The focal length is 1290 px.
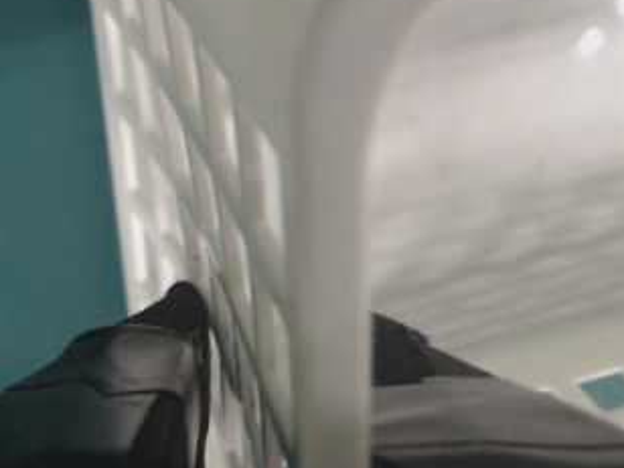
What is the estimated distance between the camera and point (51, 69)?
21.3 centimetres

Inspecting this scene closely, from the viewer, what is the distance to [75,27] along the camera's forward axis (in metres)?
0.21

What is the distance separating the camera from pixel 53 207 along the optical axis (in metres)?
0.22

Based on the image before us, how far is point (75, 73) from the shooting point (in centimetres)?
21.5

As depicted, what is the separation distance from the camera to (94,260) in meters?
0.23

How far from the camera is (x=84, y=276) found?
23.0 cm

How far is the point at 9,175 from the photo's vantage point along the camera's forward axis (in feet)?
0.70

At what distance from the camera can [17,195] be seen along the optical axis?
21.7 cm
